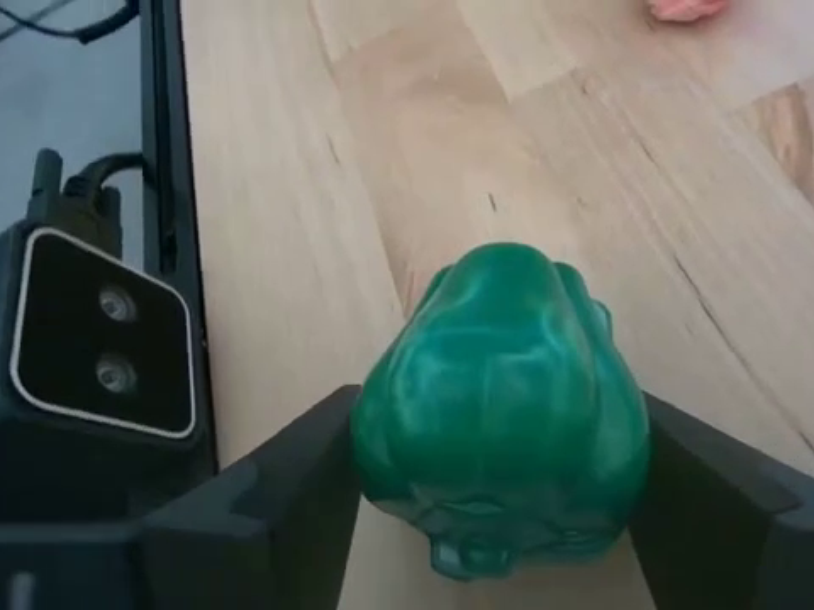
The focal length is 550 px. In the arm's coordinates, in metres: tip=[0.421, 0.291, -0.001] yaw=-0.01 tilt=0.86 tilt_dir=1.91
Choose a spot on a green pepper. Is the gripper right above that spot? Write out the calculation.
Green pepper: pixel (501, 399)
Where the gripper would land: (489, 399)
Offset right in the picture ~ 0.012 m
Offset up in the picture ~ -0.010 m
Picture right, in the arm's axes = (cos(yaw), sin(yaw)) = (cos(-0.01), sin(-0.01)) = (1.000, -0.010)
Picture up, in the arm's axes = (-sin(yaw), cos(yaw)) = (0.010, 1.000)
Move = offset right * picture right + offset up * picture up = 0.012 * (1.000, -0.010) + (-0.010) * (0.010, 1.000) = (0.012, -0.010) m
Target = tip + move = (0.421, 0.291) + (0.012, -0.010) = (0.433, 0.281) m
Length of the move = sqrt(0.012**2 + (-0.010)**2) = 0.016 m
Lined up (within 0.02 m)? 0.016 < 0.02, so yes
